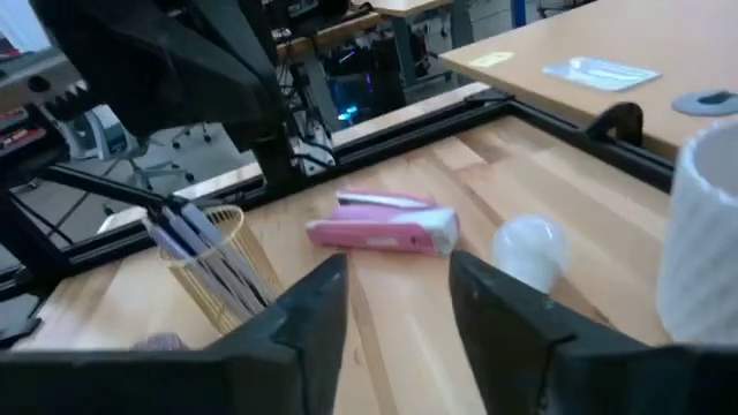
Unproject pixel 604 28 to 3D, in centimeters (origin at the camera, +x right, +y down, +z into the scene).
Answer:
(50.9, -38.7, 80.5)

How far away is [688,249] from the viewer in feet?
0.657

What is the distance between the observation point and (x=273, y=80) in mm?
110

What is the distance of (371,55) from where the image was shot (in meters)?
2.637

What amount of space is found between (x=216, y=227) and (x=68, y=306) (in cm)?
29.9

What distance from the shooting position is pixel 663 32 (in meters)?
0.683

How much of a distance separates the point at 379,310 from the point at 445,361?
7.7 centimetres

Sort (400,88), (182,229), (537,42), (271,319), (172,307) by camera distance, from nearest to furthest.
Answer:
(271,319)
(182,229)
(172,307)
(537,42)
(400,88)

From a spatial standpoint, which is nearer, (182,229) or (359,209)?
(182,229)

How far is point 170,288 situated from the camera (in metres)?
0.453

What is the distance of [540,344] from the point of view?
0.202 ft

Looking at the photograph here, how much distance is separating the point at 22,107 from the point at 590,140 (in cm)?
47.7

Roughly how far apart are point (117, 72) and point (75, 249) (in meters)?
0.571

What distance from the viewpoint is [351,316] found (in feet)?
1.100

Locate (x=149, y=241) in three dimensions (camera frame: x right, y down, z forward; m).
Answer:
(-0.320, 0.048, 0.550)

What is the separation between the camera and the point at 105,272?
530 mm

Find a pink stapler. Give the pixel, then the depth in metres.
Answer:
[386,225], 0.377 metres

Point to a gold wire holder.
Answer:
(213,259)
